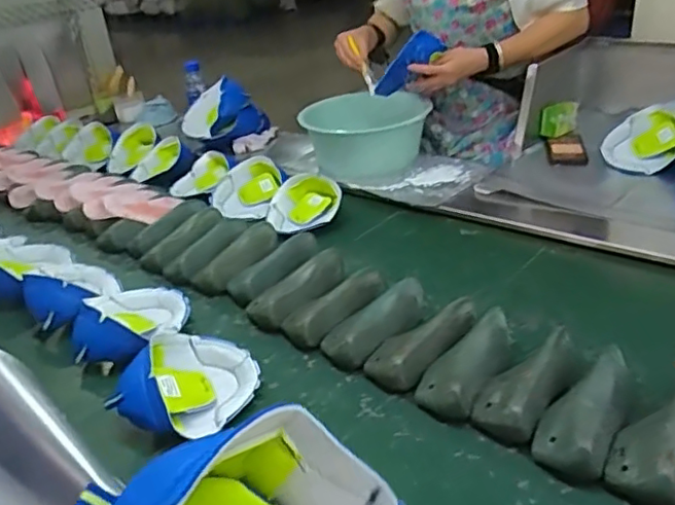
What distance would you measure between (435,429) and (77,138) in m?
1.549

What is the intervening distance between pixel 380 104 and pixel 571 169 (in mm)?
468

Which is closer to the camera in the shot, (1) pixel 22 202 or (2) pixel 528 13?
(2) pixel 528 13

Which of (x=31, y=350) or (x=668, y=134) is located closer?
(x=31, y=350)

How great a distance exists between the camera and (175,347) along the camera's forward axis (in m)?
0.841

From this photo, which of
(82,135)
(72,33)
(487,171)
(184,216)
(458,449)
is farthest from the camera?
(72,33)

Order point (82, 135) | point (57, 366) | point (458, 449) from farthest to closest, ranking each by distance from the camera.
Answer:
1. point (82, 135)
2. point (57, 366)
3. point (458, 449)

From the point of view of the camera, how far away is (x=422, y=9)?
148.8cm

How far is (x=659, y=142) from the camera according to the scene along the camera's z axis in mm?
1279

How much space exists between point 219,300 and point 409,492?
50.0 cm

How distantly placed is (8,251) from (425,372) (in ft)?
2.958

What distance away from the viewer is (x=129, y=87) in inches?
83.70

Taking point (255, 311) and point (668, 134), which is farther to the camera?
point (668, 134)

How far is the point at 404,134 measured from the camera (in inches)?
54.78

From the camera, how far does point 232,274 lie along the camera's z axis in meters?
1.069

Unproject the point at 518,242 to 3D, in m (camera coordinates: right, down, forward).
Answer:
(0.338, -0.019, 1.150)

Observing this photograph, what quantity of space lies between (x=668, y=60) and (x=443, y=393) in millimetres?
1220

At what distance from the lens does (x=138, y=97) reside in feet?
6.968

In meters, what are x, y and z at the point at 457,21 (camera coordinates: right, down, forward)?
(0.281, -0.543, 1.443)

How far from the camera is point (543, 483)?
661 millimetres

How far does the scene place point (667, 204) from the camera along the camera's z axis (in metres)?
1.190

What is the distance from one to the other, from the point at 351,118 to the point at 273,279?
61.8cm

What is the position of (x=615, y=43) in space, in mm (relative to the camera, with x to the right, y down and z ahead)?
(702, -527, 1552)
